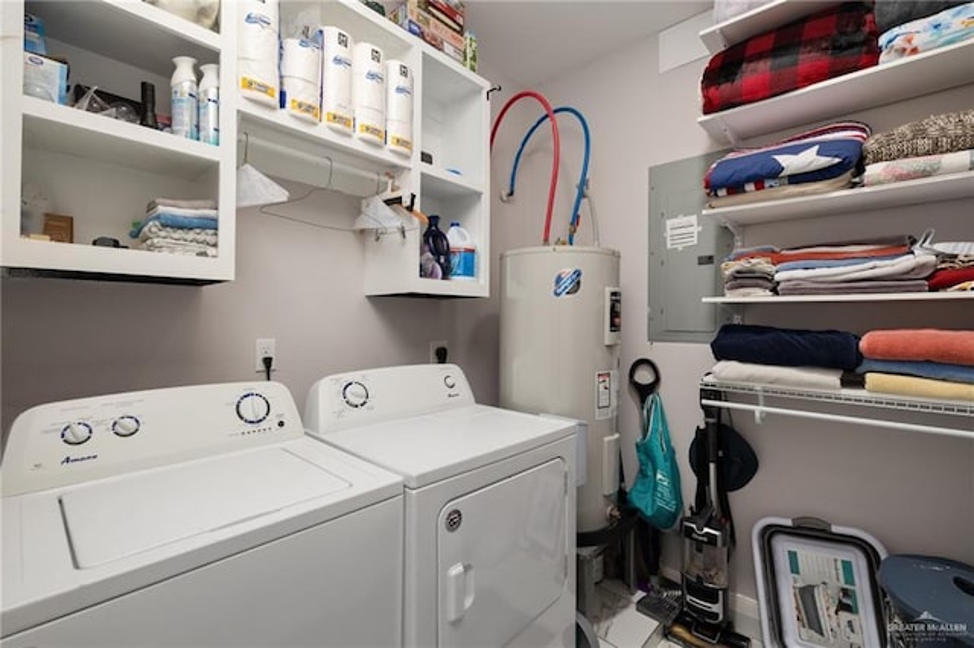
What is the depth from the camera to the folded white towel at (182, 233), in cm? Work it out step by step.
Edges: (139, 230), (218, 235)
Physical size parallel to the image plane ≈ 19.8 cm
Apparent size = √((218 − 139)² + (235 − 230)²) = 79 px
Focal length ≈ 440 px
Depth = focal length × physical size / apparent size = 440 × 19.8 / 79 = 110.3 cm
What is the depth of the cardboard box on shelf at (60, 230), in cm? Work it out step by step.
Edges: (42, 228), (74, 228)
Physical size parallel to the image plane ≈ 7.8 cm
Apparent size = 74 − 42 = 32 px
Depth = focal length × physical size / apparent size = 440 × 7.8 / 32 = 107.2 cm
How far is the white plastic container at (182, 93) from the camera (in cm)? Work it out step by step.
Edges: (184, 56), (184, 137)
Physical size parallel to the image plane ≈ 21.1 cm
Apparent size = 137 − 56 = 81 px
Depth = focal length × physical size / apparent size = 440 × 21.1 / 81 = 114.6 cm
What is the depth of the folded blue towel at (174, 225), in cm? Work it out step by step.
Edges: (131, 226), (218, 221)
Physical size parallel to the image plane ≈ 22.1 cm
Apparent size = √((218 − 131)² + (226 − 221)²) = 87 px
Depth = focal length × physical size / apparent size = 440 × 22.1 / 87 = 111.8 cm
